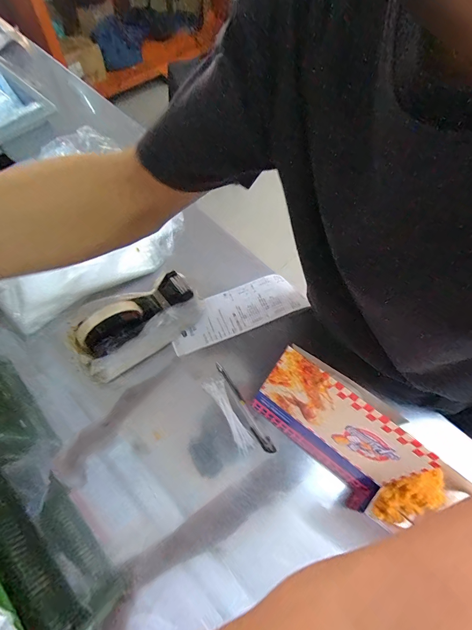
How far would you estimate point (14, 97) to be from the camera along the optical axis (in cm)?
60.4

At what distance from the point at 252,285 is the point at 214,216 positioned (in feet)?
0.463

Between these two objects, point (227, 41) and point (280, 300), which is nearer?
point (227, 41)

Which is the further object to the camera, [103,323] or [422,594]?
[103,323]

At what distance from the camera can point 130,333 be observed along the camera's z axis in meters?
0.392

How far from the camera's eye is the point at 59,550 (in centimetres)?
43.2

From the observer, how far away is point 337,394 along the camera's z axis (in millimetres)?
314

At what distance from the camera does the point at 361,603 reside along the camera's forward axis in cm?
10.4

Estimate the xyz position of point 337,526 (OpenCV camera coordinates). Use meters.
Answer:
(0.131, 0.274, 0.399)

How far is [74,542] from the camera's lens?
1.533 feet

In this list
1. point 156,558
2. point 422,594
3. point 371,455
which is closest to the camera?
point 422,594

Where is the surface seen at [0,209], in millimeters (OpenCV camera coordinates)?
(-169, -76, 221)

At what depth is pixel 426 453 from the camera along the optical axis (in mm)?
285

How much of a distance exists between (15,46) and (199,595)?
4.081 feet

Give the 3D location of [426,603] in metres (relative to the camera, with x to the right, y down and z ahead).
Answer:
(0.057, 0.086, 0.092)

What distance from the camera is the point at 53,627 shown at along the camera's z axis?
355mm

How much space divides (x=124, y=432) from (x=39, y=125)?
25.01 inches

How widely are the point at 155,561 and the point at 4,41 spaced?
119.8 cm

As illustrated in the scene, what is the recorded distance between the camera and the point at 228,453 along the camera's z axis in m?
0.833

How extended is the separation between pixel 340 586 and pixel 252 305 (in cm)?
40.8

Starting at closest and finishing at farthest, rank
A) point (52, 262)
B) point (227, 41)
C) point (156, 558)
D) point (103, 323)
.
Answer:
point (227, 41), point (52, 262), point (103, 323), point (156, 558)

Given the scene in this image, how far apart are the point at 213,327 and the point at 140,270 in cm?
15.6

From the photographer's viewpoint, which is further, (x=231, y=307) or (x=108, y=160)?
(x=231, y=307)
